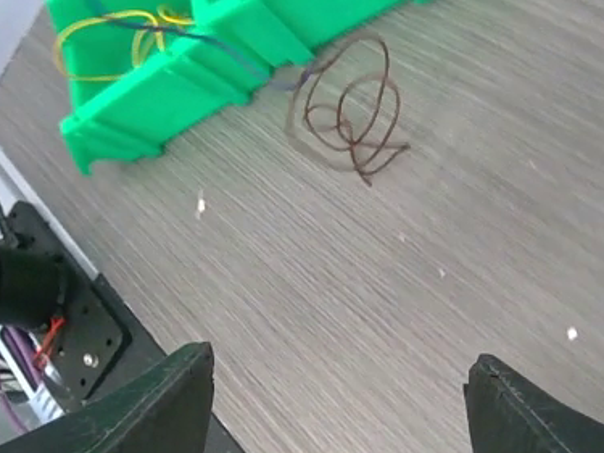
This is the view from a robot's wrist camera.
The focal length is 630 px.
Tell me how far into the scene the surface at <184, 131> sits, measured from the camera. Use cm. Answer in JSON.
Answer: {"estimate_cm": 50.1}
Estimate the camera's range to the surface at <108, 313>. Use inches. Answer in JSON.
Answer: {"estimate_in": 19.4}
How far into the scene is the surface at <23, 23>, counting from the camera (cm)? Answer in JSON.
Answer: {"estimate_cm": 72.3}
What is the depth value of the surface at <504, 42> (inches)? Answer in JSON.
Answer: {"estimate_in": 14.6}
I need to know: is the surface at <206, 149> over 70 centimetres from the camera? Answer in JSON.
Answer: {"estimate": false}
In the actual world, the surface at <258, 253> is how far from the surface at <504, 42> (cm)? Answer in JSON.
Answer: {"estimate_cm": 20.5}
